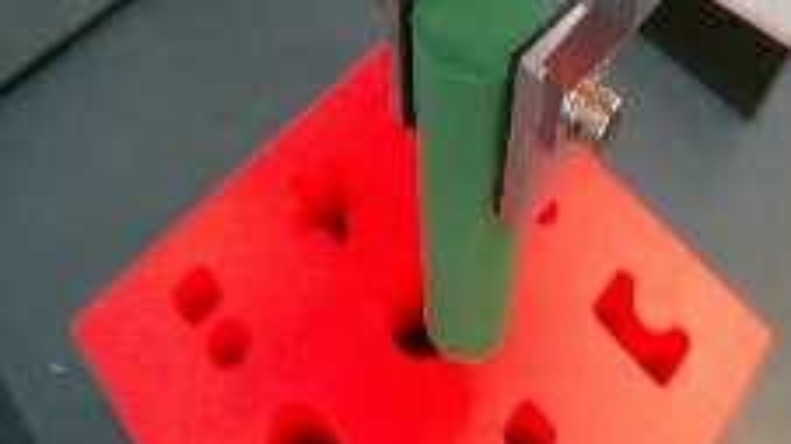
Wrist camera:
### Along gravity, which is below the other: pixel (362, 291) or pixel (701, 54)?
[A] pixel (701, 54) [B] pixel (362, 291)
A

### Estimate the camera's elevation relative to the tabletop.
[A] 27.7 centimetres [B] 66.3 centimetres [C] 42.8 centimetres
A

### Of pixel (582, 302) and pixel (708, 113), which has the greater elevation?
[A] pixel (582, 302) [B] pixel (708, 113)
A

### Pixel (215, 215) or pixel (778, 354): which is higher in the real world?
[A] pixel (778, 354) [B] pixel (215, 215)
B

